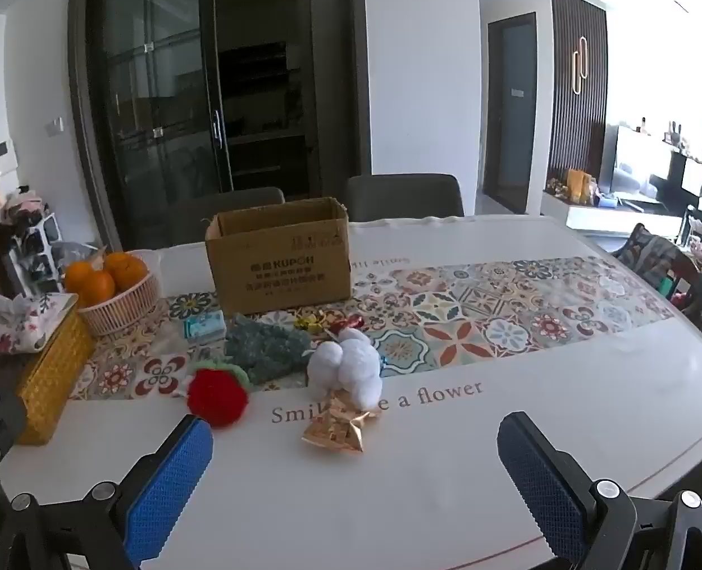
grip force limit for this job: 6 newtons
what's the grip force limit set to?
the grip force limit is 6 newtons.
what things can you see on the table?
there's a cardboard box, a basket of oranges, a fluffy white thing, a red fuzzy thing, a grey-green bundle, a shiny gold wrapper and a woven box.
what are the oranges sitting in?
the oranges are in a round basket on the table.
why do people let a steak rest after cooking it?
resting helps the meat hold on to its juices when you cut it.
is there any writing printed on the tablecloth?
yes, there is.
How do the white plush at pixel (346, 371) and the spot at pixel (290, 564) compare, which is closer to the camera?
the spot at pixel (290, 564)
